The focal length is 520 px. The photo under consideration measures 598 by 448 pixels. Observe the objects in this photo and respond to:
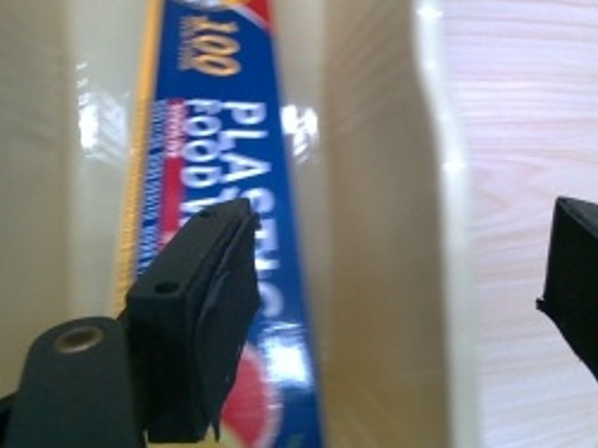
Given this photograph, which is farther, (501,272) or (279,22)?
(501,272)

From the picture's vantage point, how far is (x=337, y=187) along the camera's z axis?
11.05 inches

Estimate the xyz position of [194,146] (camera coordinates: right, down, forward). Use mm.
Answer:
(-35, -26, 177)

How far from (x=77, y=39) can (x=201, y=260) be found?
0.250 metres

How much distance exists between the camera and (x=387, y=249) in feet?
0.663

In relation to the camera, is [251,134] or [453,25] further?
[453,25]

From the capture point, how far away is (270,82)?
195 mm

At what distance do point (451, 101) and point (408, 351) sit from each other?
9.0 cm

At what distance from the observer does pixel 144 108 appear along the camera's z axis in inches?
7.26

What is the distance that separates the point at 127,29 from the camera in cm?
28.8

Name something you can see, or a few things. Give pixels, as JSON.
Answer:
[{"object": "box", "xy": [227, 189]}]

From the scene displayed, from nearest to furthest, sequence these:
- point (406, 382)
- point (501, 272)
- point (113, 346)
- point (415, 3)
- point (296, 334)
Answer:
point (113, 346), point (296, 334), point (415, 3), point (406, 382), point (501, 272)

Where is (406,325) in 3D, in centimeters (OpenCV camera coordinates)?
(3.9, 3.7, 18.6)

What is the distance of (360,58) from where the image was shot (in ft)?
0.750

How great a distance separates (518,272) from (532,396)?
0.081 metres

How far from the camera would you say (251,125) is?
18.3 cm

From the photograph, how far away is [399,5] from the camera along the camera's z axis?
0.180 m

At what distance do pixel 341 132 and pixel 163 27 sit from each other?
0.329 feet
